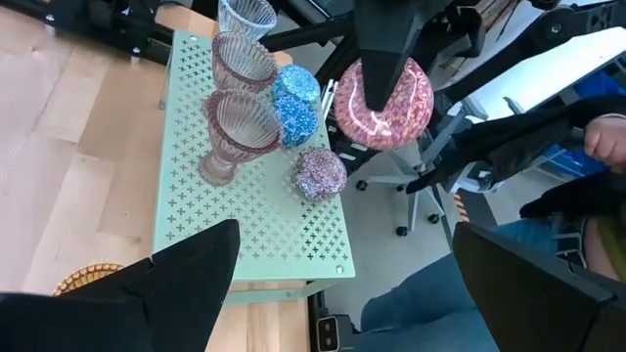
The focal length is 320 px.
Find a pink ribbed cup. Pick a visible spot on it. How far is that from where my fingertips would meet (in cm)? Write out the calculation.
Where the fingertips would meet: at (345, 234), depth ≈ 11.0 cm
Pink ribbed cup: at (242, 117), depth ≈ 27.8 cm
Forward = object depth - fingertip depth = 27.8 - 11.0 = 16.8 cm
Right of the fingertips ≈ -7.5 cm
Down from the fingertips ≈ -7.3 cm
Straight-line distance = √(forward² + right² + down²) = √(16.8² + (-7.5)² + (-7.3)²) = 19.8 cm
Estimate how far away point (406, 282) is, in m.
1.084
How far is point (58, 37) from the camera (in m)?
0.456
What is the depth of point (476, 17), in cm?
23.8
